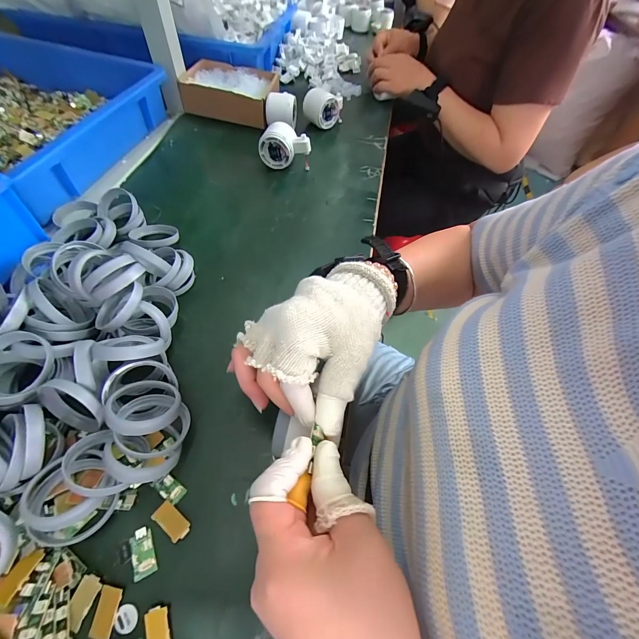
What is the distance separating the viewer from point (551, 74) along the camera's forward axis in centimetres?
54.6

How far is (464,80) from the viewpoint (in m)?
0.62

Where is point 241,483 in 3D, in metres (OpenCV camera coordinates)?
(-0.071, 0.148, 0.271)

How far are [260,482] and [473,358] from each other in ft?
0.51

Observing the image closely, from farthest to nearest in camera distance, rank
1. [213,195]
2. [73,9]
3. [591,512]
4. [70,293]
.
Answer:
[73,9]
[213,195]
[70,293]
[591,512]

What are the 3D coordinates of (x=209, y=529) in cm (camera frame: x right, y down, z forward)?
(-9.2, 17.5, 24.9)

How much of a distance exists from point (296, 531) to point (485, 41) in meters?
0.85

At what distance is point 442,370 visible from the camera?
0.21 meters

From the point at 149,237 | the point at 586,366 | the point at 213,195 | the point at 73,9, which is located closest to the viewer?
the point at 586,366

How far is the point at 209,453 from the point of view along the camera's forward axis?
0.28 meters

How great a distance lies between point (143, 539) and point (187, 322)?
208 millimetres

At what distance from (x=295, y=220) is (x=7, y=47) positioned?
0.72 m

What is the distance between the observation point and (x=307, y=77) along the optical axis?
774mm

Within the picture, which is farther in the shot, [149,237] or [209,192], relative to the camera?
[209,192]

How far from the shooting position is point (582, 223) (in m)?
0.19

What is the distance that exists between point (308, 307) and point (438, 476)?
135 mm

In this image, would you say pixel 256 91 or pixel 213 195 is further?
pixel 256 91

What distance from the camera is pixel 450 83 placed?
2.080ft

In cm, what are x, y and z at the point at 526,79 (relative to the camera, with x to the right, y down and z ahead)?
(39.0, -45.2, 56.4)

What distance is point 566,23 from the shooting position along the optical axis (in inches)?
20.12

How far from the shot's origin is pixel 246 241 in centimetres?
43.6

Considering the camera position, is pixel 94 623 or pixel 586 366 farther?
pixel 94 623

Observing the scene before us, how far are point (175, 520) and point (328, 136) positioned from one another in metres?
0.66
